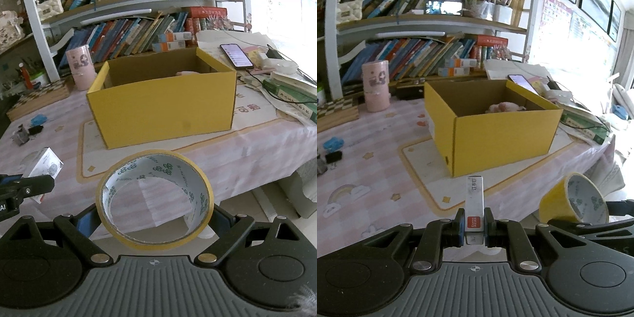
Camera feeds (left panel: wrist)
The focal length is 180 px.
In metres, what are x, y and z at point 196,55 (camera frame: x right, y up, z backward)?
(0.098, 0.263, -0.404)

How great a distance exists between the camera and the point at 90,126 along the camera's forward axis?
0.40m

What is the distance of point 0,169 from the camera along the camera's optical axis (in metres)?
0.34

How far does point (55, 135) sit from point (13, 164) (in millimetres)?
135

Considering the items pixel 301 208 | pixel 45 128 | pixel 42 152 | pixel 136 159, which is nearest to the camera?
pixel 136 159

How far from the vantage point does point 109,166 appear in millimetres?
300

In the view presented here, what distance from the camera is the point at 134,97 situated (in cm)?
26.1

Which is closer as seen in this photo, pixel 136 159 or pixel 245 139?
pixel 136 159

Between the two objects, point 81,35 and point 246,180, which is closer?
point 246,180

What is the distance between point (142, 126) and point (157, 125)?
0.079 ft

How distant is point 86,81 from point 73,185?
0.44 meters

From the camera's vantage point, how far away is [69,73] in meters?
0.66

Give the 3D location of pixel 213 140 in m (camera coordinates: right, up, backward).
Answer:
(0.097, 0.032, -0.313)

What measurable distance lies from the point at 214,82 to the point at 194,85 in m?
0.03

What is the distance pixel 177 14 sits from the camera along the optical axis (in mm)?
660

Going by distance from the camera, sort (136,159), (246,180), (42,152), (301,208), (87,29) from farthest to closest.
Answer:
(301,208)
(87,29)
(246,180)
(42,152)
(136,159)

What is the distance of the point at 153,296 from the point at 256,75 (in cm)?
61.3

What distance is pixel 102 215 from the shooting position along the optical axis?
0.10 meters

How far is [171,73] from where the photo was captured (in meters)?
0.43

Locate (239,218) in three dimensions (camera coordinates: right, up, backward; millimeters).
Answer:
(43, -31, -86)

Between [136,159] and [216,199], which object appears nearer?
[136,159]

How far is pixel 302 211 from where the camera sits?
779 mm

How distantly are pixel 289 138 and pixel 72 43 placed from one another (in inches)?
33.79
